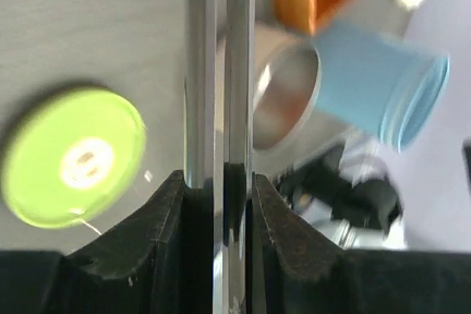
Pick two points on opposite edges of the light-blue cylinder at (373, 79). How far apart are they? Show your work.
Actual size: about 9.9 cm
Endpoints: (358, 127), (388, 37)
Size in pixels = sqrt((388 - 358)^2 + (127 - 37)^2) = 95 px
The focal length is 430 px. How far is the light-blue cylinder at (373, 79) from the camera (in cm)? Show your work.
Depth = focal length * actual size / size in pixels = 430 * 9.9 / 95 = 44.8 cm
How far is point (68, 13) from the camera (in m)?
0.275
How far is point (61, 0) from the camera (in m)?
0.268
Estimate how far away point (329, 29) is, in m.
0.468
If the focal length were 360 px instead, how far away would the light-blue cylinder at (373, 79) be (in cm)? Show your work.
Depth = focal length * actual size / size in pixels = 360 * 9.9 / 95 = 37.5 cm
